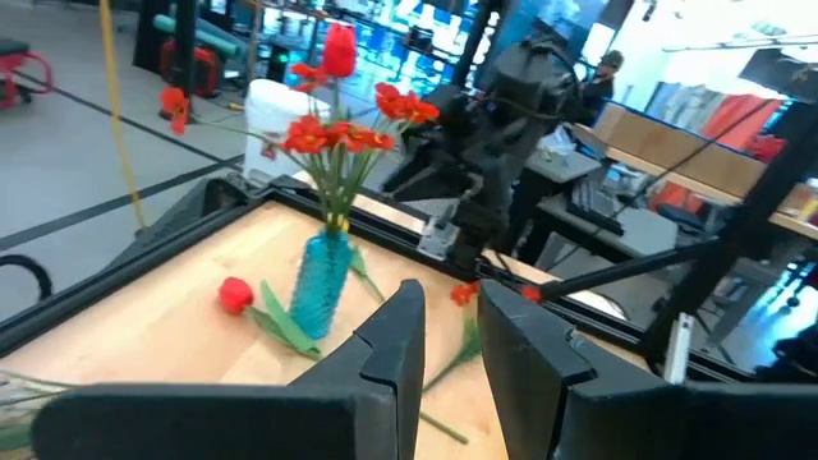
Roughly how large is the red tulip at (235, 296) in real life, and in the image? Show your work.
Real size ≈ 4.0 cm
Endpoints: (222, 283), (246, 307)
Size in the image = √((246 − 222)² + (307 − 283)²) = 34 px
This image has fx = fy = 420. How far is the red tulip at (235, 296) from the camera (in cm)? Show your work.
Depth = focal length × real size ÷ size in the image = 420 × 4.0 ÷ 34 = 49.4 cm
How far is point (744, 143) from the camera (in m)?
2.273
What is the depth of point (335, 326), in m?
0.541
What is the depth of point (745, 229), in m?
0.642
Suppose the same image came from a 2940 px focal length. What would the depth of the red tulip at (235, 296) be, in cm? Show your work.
Depth = focal length × real size ÷ size in the image = 2940 × 4.0 ÷ 34 = 345.9 cm
